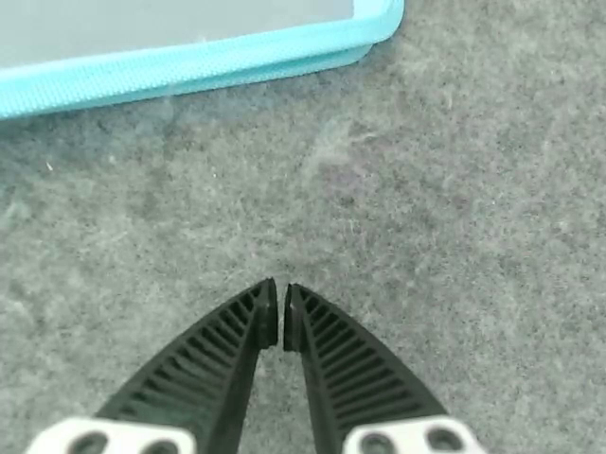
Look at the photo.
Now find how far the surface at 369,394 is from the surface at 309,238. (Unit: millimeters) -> 83 millimeters
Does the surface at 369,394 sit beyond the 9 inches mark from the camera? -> no
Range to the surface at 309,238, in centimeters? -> 16.4 centimeters
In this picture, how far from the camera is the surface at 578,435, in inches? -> 6.6 inches
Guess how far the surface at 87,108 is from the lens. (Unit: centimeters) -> 15.6 centimeters
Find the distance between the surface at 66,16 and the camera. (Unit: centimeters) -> 16.0 centimeters
